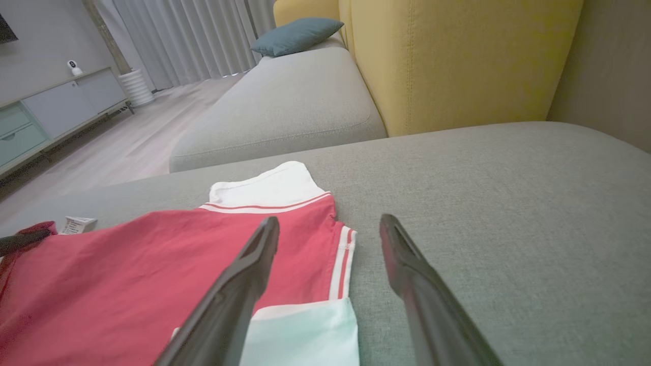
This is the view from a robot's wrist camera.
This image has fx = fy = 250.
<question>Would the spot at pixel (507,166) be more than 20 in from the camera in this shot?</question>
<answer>No</answer>
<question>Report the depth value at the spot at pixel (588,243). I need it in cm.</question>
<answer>19.2</answer>
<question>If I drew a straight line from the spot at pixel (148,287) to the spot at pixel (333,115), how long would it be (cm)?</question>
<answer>49.7</answer>
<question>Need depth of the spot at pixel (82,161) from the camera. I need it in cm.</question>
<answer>176.3</answer>
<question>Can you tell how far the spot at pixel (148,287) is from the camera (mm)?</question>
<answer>229</answer>
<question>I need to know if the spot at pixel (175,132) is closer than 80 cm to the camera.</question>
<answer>No</answer>
